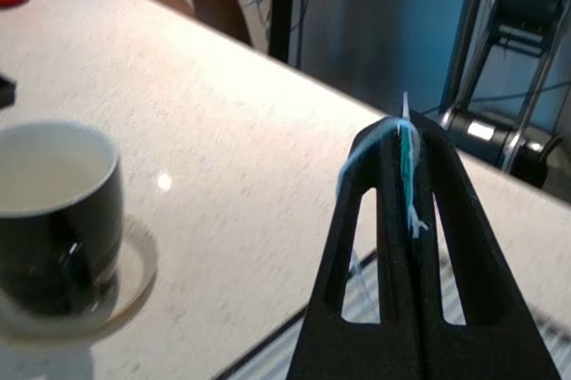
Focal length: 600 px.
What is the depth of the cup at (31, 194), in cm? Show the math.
Actual span ~ 11.6 cm
Opposite edges: (27, 124), (40, 316)
Apparent span = sqrt((40 - 27)**2 + (316 - 124)**2) = 192 px
Distance = focal length * actual span / apparent span = 600 * 11.6 / 192 = 36.2 cm
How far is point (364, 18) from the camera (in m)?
1.926
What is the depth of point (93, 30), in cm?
69.5
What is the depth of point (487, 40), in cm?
134.6
